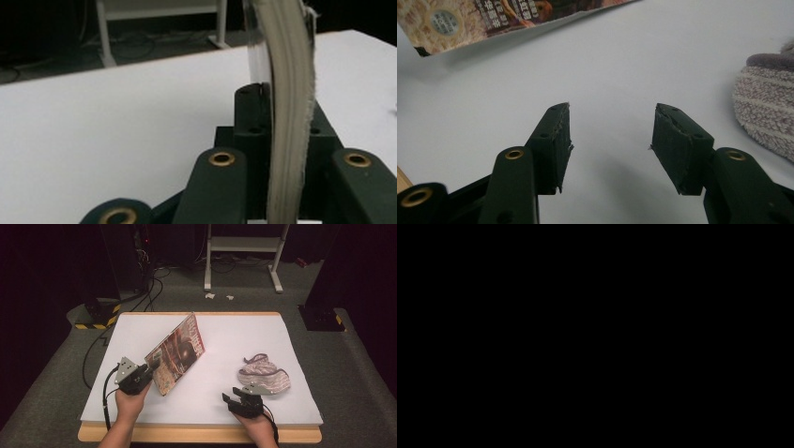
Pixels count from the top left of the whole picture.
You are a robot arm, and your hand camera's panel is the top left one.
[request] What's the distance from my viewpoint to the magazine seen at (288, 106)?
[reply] About 6.3 cm
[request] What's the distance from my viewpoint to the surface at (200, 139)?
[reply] About 33.3 cm
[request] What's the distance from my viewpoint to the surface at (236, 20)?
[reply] About 218.2 cm
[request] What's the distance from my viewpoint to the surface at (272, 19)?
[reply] About 5.5 cm
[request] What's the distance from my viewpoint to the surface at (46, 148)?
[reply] About 32.3 cm
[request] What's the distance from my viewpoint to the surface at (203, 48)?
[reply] About 206.4 cm
